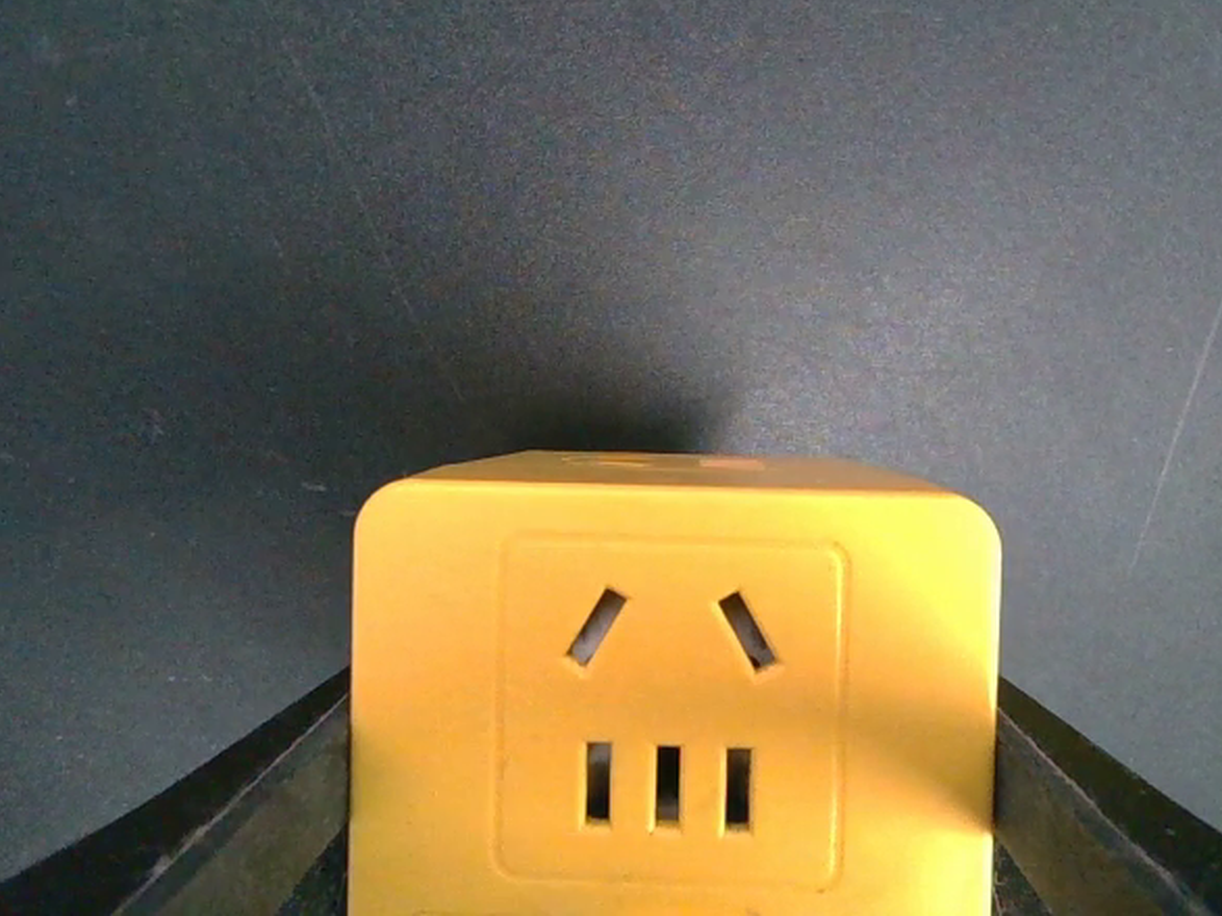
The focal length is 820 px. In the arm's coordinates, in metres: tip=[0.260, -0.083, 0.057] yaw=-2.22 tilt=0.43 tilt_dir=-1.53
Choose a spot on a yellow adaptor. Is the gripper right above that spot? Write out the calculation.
Yellow adaptor: pixel (658, 681)
Spot straight below the gripper: (669, 704)
Offset right in the image ~ -0.009 m
Offset up in the image ~ 0.015 m
Image right, in the arm's axes = (cos(yaw), sin(yaw)) = (cos(-2.22), sin(-2.22)) = (-0.605, -0.797)
Image up, in the arm's axes = (-sin(yaw), cos(yaw)) = (0.797, -0.605)
Move = offset right * image right + offset up * image up = -0.009 * (-0.605, -0.797) + 0.015 * (0.797, -0.605) = (0.017, -0.002) m
New position = tip + move = (0.260, -0.083) + (0.017, -0.002) = (0.277, -0.085) m
Length of the move = sqrt(0.017**2 + (-0.002)**2) = 0.017 m
Lined up (within 0.02 m)? 0.017 < 0.02, so yes
